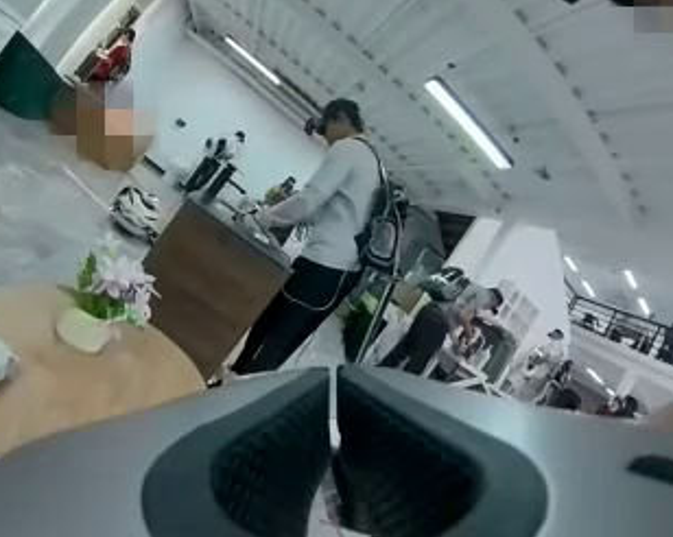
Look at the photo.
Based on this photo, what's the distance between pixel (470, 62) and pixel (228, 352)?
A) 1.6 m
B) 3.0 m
B)
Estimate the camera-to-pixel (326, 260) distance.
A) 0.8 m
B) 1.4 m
B)
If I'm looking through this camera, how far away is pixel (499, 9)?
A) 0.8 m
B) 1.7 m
B)
